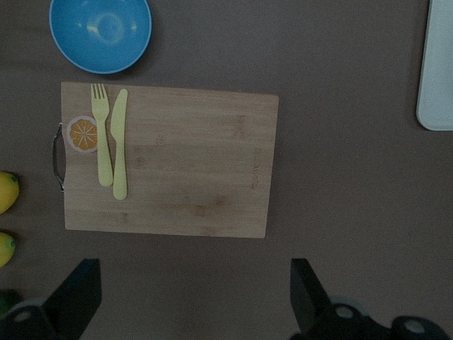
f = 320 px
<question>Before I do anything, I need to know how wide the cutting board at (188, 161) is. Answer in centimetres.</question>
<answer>32.1</answer>
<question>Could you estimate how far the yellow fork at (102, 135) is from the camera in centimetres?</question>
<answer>48.8</answer>
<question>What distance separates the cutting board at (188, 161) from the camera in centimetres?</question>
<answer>50.8</answer>
